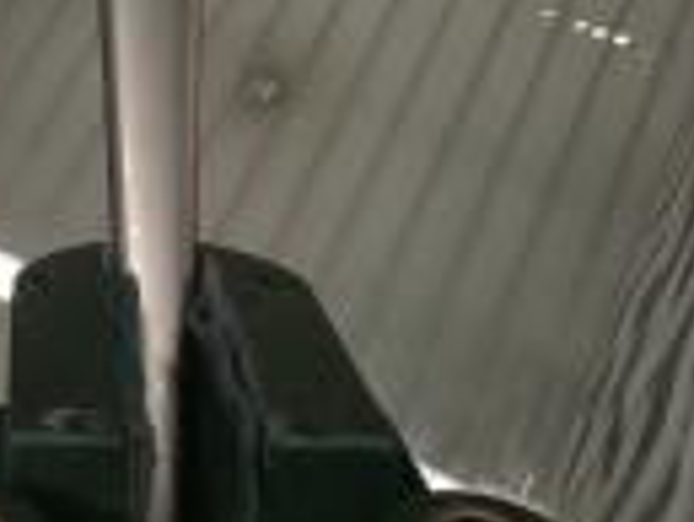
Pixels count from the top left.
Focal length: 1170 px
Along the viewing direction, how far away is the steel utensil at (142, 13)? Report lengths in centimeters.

10.1

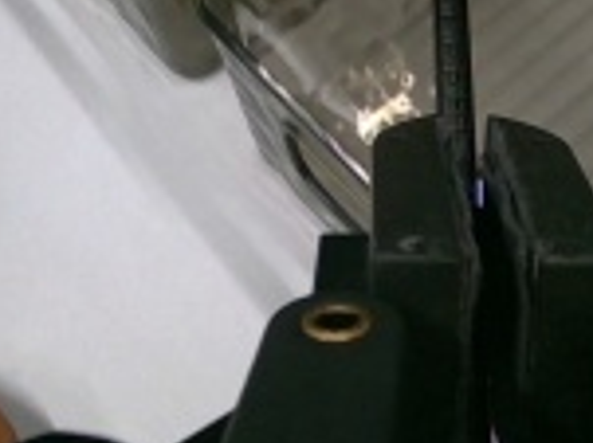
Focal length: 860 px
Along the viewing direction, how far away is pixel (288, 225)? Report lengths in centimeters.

26.0

